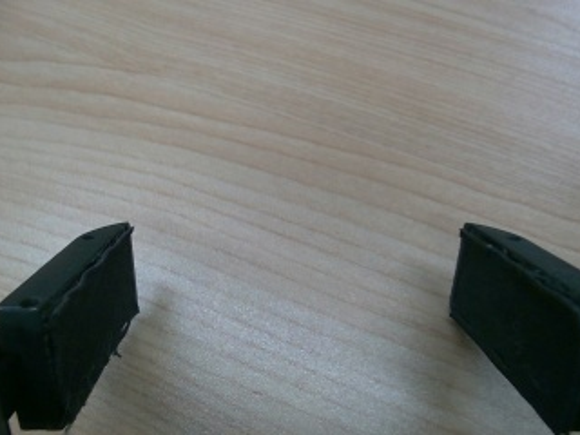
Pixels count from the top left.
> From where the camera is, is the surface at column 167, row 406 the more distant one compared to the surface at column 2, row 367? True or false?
True.
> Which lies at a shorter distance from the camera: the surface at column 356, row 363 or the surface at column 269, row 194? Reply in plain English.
The closer one is the surface at column 356, row 363.
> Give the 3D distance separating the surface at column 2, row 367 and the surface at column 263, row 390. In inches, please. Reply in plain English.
Around 2.3 inches, point to point.
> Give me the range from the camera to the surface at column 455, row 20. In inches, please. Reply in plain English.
That's 6.5 inches.
